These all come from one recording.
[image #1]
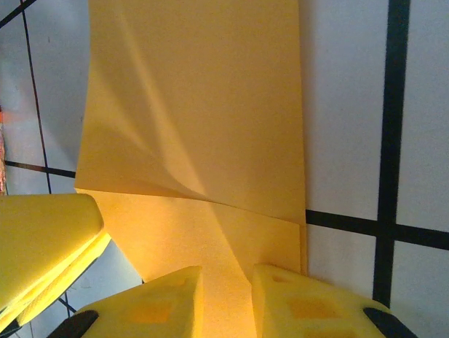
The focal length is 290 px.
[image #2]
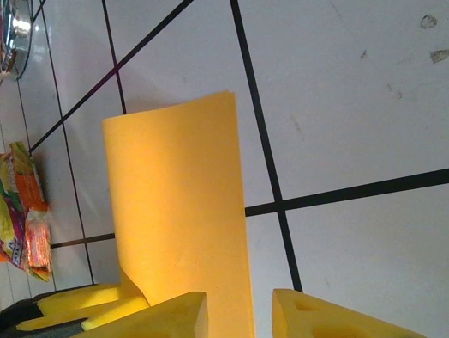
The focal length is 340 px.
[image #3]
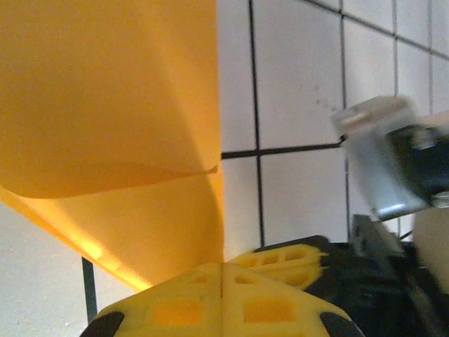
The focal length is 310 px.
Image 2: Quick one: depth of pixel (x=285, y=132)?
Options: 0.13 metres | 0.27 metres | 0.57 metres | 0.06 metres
0.13 metres
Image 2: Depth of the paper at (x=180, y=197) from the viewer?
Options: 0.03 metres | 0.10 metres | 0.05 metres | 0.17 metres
0.17 metres
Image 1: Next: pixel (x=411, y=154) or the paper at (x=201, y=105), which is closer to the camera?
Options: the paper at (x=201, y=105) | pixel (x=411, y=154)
pixel (x=411, y=154)
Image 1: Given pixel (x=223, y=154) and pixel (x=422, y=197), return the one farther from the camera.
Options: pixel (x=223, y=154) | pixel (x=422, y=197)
pixel (x=223, y=154)
